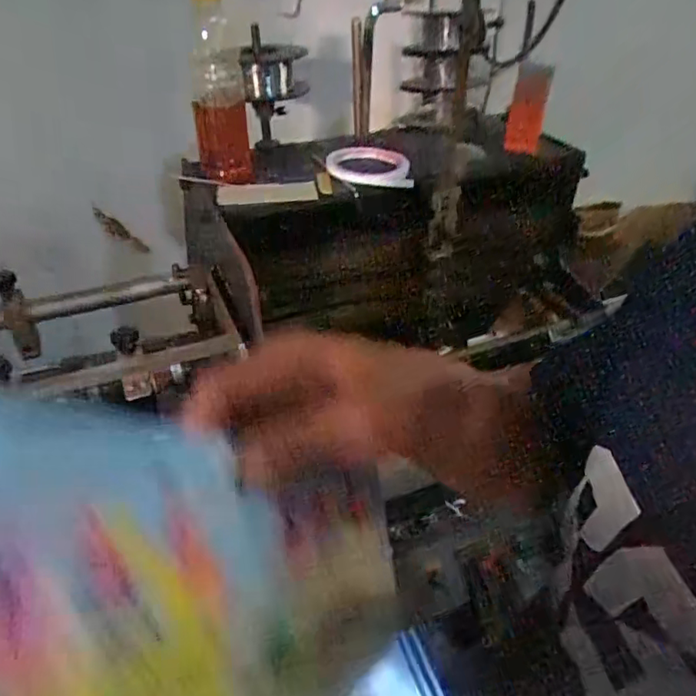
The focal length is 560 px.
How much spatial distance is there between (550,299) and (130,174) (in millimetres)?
698

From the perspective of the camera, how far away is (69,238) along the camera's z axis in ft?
3.423

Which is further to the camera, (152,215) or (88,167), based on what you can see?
(152,215)

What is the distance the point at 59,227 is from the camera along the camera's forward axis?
3.347 ft

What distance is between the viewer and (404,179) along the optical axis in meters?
0.650

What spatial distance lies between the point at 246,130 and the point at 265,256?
24.4 centimetres

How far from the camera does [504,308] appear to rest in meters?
0.820

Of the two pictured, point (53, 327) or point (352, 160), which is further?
point (352, 160)

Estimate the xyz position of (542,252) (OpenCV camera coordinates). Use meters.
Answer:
(0.274, -0.135, 0.792)

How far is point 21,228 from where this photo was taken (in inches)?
39.07

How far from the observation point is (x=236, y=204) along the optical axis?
0.594m

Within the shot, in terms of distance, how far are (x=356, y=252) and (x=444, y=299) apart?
160mm

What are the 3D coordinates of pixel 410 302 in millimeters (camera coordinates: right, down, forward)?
(85, -62, 762)

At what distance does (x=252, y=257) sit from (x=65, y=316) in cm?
20.7

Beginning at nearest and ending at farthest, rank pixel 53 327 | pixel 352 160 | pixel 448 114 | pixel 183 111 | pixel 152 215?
pixel 53 327 → pixel 352 160 → pixel 183 111 → pixel 448 114 → pixel 152 215

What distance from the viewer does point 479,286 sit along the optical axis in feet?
2.581

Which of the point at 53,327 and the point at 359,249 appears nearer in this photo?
the point at 53,327

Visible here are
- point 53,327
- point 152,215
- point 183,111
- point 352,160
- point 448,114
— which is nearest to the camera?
point 53,327

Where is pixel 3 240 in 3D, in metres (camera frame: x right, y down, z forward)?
(-0.629, -0.196, 1.028)

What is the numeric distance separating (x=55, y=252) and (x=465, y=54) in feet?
2.606

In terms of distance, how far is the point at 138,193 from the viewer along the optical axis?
984mm

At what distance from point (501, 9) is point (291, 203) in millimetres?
692

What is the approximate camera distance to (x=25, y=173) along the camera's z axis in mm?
880
